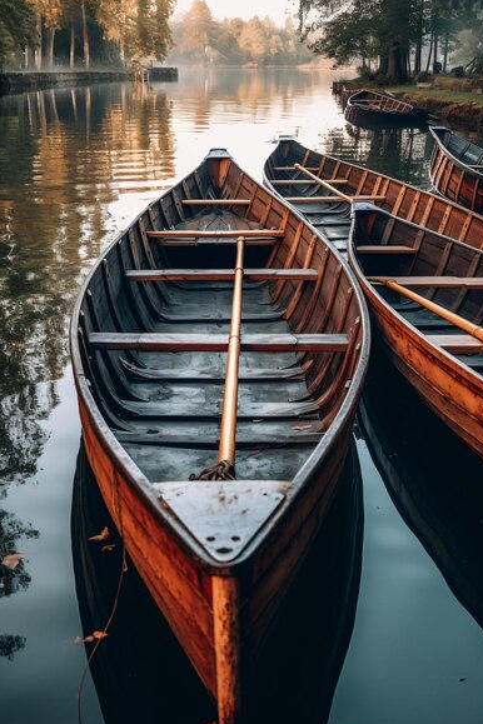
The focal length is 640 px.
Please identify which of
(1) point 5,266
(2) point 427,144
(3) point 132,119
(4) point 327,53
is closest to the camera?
(1) point 5,266

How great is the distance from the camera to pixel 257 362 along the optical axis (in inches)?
320

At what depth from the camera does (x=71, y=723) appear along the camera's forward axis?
4.18 meters

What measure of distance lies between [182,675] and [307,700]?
88 cm

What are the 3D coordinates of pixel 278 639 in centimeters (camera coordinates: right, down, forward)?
(28, 209, 481)

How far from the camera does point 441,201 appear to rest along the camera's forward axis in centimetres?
1297

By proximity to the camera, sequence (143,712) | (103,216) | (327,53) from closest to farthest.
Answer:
(143,712) → (103,216) → (327,53)

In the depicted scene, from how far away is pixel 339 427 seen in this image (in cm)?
447

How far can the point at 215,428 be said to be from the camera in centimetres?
634

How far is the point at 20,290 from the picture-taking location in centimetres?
1211

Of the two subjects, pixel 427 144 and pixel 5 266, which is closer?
pixel 5 266

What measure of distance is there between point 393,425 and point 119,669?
4771mm

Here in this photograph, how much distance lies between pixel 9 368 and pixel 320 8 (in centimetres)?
6161

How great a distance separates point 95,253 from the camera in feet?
47.3

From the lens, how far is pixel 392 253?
35.1 ft

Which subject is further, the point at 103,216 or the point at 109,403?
the point at 103,216

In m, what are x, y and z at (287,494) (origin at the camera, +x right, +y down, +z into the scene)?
(0.26, 0.75, 3.63)

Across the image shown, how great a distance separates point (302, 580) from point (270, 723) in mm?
1364

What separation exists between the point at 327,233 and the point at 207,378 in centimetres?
958

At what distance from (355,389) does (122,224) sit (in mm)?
12987

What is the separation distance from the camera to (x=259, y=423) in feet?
21.2

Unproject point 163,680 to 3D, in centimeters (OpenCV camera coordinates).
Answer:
(-54, 222, 444)

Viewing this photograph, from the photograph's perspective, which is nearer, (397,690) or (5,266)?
(397,690)
